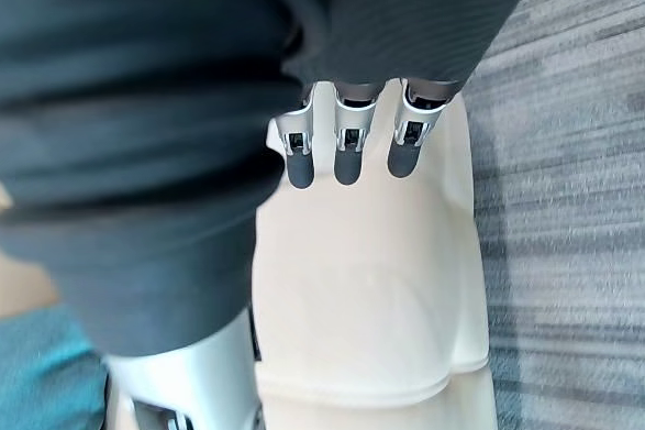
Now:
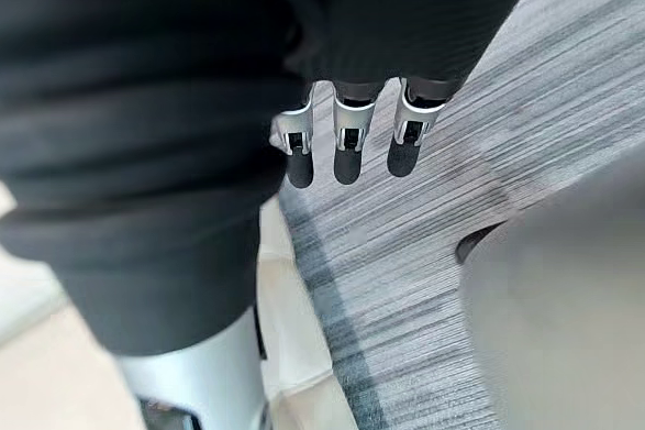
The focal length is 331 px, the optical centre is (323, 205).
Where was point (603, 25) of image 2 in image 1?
out of view
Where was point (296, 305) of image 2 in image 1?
[470, 257]
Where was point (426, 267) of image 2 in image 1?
[642, 271]
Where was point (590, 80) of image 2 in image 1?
out of view
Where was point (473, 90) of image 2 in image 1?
out of view
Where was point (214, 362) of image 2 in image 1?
on the gripper
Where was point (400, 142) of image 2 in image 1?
on the gripper
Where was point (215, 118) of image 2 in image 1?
on the gripper
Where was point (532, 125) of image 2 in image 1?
out of view
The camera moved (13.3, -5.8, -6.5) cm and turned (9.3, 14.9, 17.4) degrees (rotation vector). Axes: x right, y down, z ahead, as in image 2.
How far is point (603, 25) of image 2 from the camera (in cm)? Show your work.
Same point in image 1: out of view, so can't triangulate
Depth by eye ≈ 51.6 cm
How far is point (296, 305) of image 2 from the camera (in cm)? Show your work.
Same point in image 1: (470, 257)
Lens distortion: small
With the camera's turn undone = (470, 257) rotated by (-9.3, -14.9, -17.4) degrees = (395, 275)
Parallax in x = 395 - 296 = 99 px
Pixels from centre = 395 - 323 = 72 px
Depth = (focal length × move right - pixels from centre × move ahead) / parallax = (331 × 13.3 - 72 × (-6.5)) / 99 = (4402.3 - (-468)) / 99 = 4870.3 / 99 = 49.2 cm
